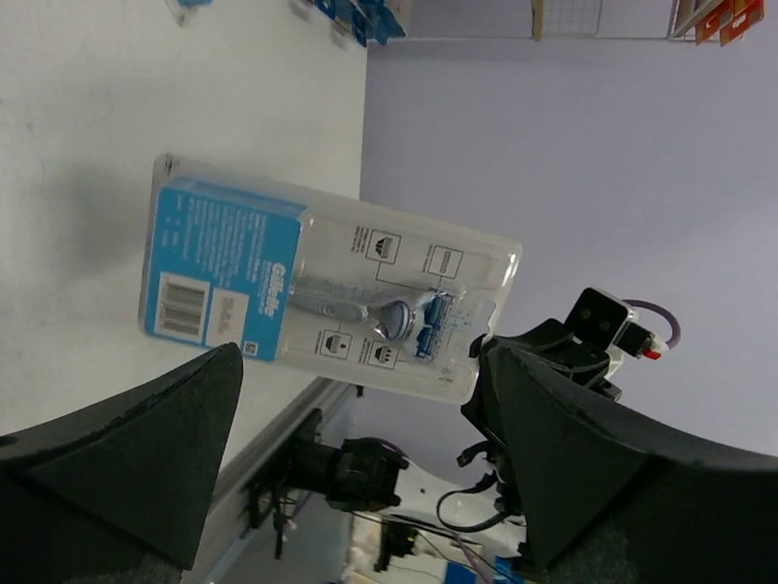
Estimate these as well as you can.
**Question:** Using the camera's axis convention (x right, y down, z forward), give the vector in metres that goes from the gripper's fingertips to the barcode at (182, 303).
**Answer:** (-0.097, -0.014, 0.089)

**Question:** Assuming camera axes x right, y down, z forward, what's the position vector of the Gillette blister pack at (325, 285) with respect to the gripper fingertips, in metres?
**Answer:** (-0.028, -0.024, 0.112)

